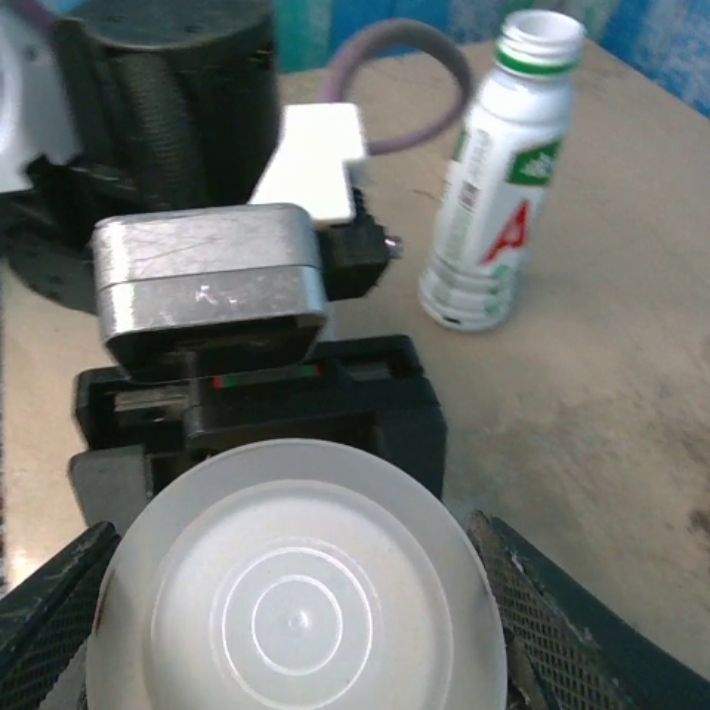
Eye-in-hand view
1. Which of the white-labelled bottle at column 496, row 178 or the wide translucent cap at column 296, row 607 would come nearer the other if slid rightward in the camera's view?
The wide translucent cap.
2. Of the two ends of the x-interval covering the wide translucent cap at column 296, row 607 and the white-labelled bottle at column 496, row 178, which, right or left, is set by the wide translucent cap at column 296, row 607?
Left.
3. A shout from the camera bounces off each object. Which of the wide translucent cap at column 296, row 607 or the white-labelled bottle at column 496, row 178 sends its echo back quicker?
The wide translucent cap.
